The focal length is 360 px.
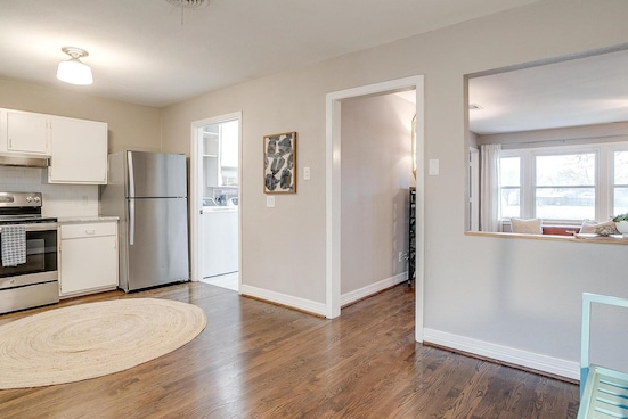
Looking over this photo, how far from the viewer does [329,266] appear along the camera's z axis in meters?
3.41

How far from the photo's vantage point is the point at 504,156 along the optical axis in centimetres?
701

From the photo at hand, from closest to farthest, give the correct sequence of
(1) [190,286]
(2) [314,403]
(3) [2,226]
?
(2) [314,403]
(3) [2,226]
(1) [190,286]

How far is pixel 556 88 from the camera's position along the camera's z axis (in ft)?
13.1

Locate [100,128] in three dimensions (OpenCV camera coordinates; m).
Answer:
(-2.54, -0.98, 4.40)

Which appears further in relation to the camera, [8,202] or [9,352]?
[8,202]

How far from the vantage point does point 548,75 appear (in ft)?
11.7

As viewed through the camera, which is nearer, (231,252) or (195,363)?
(195,363)

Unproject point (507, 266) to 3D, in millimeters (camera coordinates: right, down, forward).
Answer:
(1322, 391, 2440)

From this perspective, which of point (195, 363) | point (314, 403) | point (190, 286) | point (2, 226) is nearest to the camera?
point (314, 403)

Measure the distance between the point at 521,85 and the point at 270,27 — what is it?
2.90m

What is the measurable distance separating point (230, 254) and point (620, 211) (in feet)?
20.9

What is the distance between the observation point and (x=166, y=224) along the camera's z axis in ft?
15.0

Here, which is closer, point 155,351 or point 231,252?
point 155,351

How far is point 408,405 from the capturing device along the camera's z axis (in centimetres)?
197

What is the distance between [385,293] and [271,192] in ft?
5.79

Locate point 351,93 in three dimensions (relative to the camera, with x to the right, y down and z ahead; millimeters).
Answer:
(336, -1026, 3184)

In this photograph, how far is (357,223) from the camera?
393 centimetres

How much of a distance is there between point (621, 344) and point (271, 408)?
79.7 inches

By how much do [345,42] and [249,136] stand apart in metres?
1.60

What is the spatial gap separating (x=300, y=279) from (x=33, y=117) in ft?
10.8

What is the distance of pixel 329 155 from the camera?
133 inches

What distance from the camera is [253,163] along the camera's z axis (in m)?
4.07
